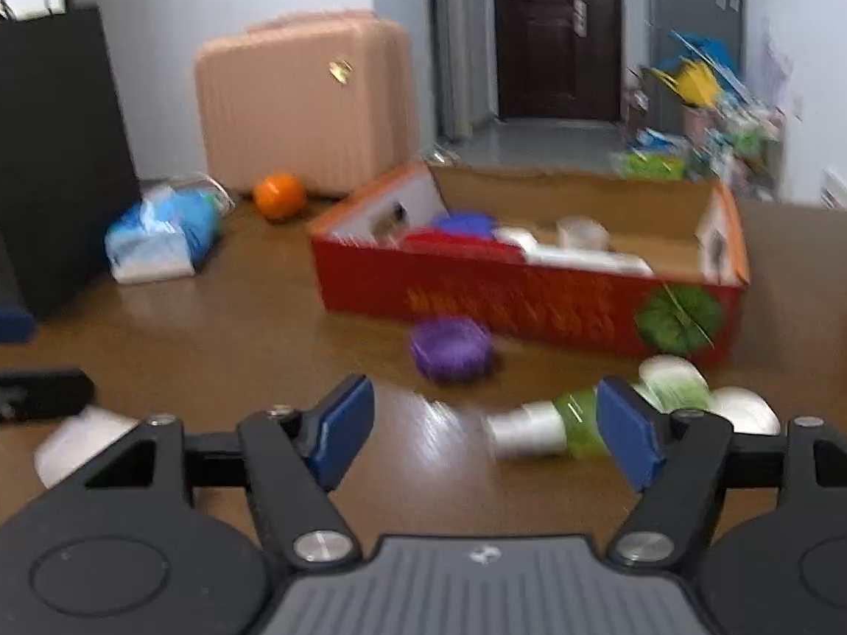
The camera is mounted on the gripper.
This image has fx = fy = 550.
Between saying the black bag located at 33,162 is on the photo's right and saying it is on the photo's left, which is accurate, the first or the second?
the second
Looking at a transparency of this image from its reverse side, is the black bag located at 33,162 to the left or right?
right
